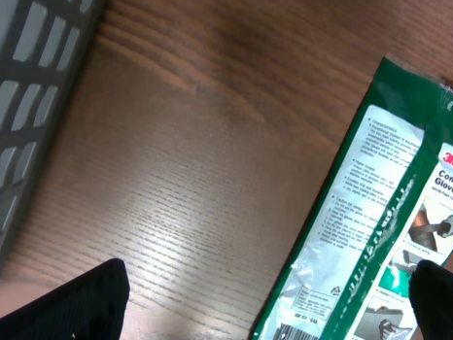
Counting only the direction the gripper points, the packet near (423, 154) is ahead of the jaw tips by 162 mm.
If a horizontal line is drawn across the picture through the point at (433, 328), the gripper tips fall above it.
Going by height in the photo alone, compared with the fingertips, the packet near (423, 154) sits higher.
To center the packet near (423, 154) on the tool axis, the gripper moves 127 mm right and 32 mm down.
